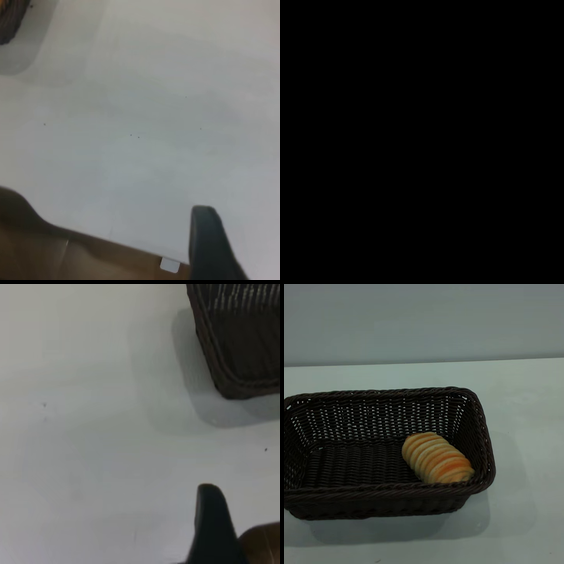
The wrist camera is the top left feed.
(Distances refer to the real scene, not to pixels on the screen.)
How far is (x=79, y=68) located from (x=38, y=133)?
0.102m

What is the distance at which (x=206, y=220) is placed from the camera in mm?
114

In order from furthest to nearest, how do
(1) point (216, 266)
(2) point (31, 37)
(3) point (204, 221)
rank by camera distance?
1. (2) point (31, 37)
2. (3) point (204, 221)
3. (1) point (216, 266)

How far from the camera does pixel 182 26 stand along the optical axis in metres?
0.494

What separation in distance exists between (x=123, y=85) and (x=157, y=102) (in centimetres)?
4.9

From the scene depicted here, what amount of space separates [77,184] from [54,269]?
0.932 metres

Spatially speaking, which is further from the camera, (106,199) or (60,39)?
(60,39)

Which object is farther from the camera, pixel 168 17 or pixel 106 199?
pixel 168 17

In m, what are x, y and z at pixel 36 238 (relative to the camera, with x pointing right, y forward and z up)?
(-0.369, 1.254, -0.353)

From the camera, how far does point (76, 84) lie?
0.452 metres

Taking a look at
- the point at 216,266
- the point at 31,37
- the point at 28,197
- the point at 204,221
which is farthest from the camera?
the point at 31,37

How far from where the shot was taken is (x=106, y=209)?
40.5 centimetres

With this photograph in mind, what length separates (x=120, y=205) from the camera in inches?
16.04

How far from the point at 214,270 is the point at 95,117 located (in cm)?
36.6

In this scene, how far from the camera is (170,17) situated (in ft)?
1.631

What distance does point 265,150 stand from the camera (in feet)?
1.454

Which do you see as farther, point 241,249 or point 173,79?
point 173,79

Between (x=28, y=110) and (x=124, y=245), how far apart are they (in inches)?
7.90

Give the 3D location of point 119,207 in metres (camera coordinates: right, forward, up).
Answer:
(-0.023, 0.406, -0.078)

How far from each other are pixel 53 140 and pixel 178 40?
21.5 centimetres

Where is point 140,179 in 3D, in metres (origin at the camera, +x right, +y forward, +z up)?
(0.001, 0.419, -0.047)

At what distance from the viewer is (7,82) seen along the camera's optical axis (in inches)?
17.57

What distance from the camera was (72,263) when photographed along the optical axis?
4.047 ft
